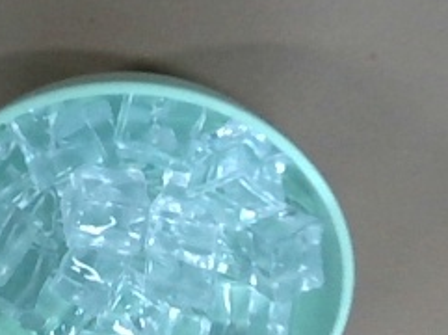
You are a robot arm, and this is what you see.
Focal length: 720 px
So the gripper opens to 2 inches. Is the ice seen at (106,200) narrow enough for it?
Yes.
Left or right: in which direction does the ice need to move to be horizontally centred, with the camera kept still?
Right.
